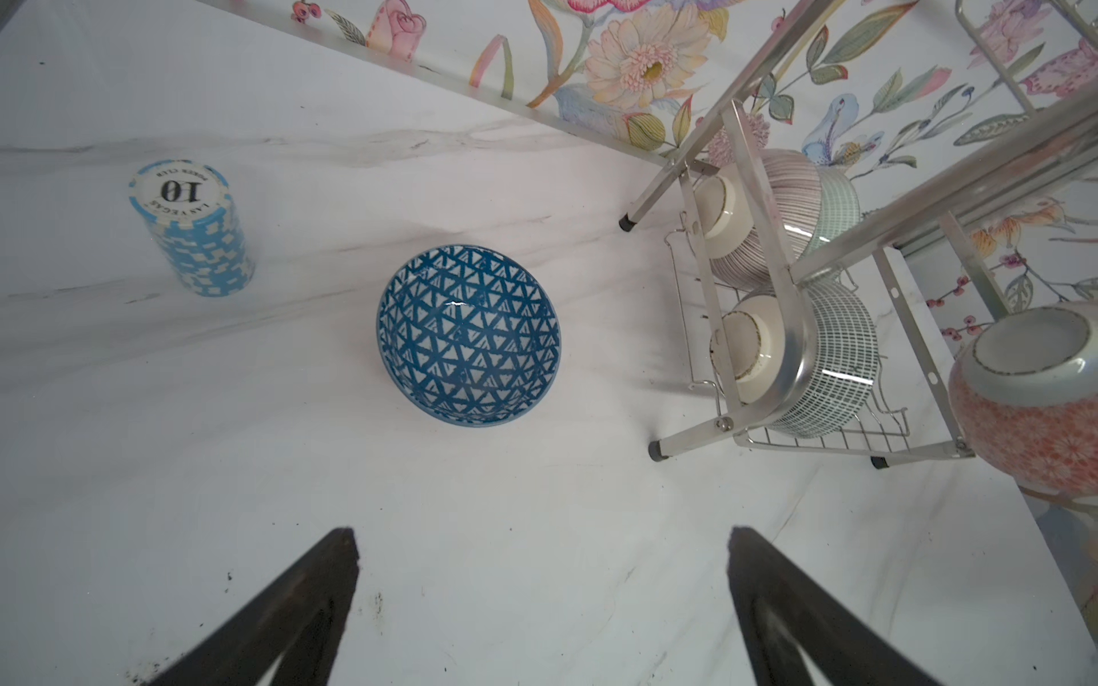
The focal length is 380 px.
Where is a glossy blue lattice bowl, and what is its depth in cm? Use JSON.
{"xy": [466, 318], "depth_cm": 29.2}
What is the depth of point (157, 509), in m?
0.196
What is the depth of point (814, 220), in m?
0.291
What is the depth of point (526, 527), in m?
0.262
